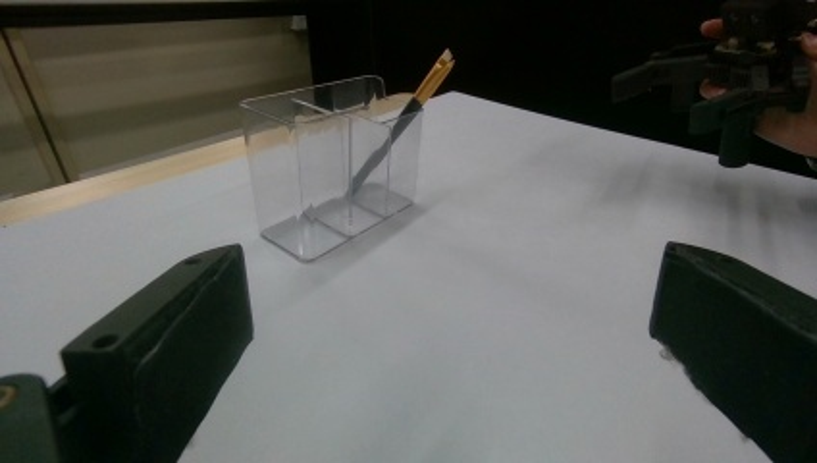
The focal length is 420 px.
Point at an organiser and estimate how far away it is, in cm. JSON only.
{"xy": [332, 164], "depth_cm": 27.2}
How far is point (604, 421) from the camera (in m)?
0.203
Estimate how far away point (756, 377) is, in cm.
6.2
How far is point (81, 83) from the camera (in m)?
1.193
